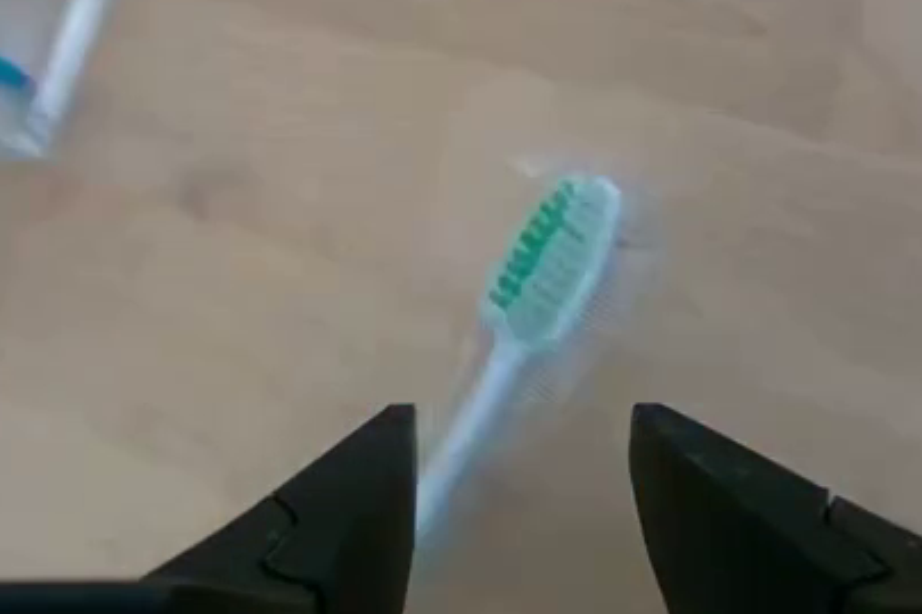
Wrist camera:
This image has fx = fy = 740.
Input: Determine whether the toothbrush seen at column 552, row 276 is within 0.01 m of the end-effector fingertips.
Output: No
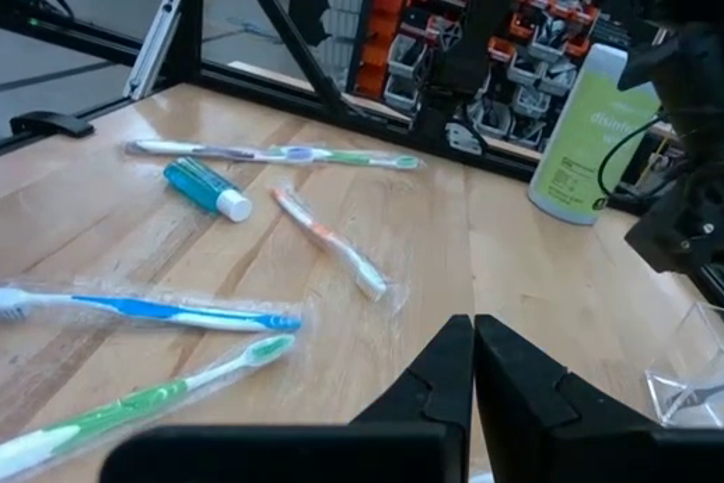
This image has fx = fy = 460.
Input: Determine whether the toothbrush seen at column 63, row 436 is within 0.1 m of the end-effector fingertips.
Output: No
